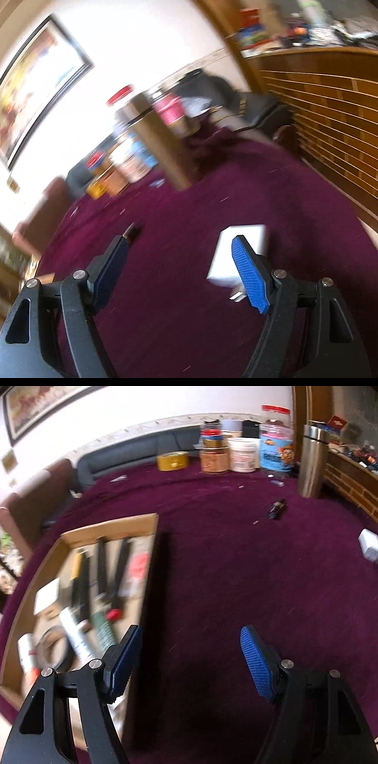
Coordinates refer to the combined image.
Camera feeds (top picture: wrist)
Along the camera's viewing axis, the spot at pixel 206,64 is 53.9 inches out.
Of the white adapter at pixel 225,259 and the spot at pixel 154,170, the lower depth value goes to the white adapter at pixel 225,259.
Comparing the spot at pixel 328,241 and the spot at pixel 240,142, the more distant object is the spot at pixel 240,142.
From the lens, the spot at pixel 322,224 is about 5.4 inches away.
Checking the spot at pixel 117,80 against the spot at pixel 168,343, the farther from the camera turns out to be the spot at pixel 117,80.
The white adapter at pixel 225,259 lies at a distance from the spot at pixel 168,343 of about 4.5 inches.
